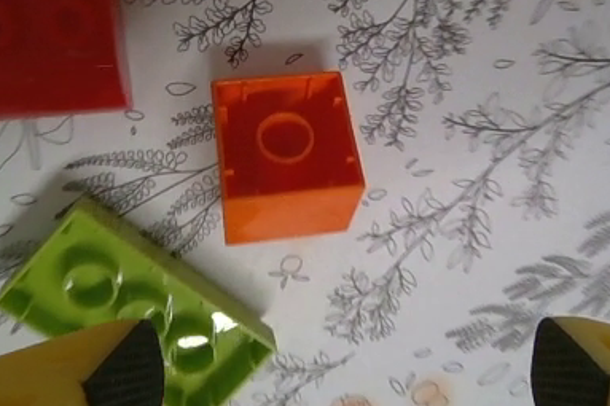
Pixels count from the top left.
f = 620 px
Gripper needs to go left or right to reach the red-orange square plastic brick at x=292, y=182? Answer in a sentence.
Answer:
To line up with the red-orange square plastic brick at x=292, y=182, the gripper must shift left.
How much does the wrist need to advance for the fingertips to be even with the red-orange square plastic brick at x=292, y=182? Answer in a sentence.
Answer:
The remaining forward travel before the fingers are even with the red-orange square plastic brick at x=292, y=182 is 0.048m.
